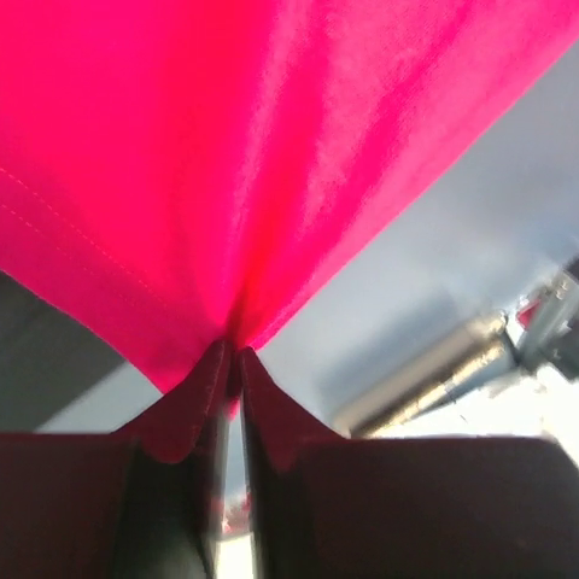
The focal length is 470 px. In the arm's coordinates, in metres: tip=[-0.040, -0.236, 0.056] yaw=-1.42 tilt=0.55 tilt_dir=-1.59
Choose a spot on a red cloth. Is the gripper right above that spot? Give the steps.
Red cloth: pixel (170, 165)
Where the gripper would land: (171, 261)
Gap right in the picture ~ 0.002 m
Gap up in the picture ~ 0.048 m
Picture right, in the arm's axes = (cos(yaw), sin(yaw)) = (cos(-1.42), sin(-1.42)) = (0.150, -0.989)
Picture up, in the arm's axes = (-sin(yaw), cos(yaw)) = (0.989, 0.150)
Move = gap right * picture right + gap up * picture up = 0.002 * (0.150, -0.989) + 0.048 * (0.989, 0.150) = (0.048, 0.005) m
Goal = tip + move = (-0.040, -0.236) + (0.048, 0.005) = (0.008, -0.231) m
Distance to move = sqrt(0.048**2 + 0.005**2) = 0.048 m
Lined up (within 0.02 m)? 0.048 >= 0.02, so no
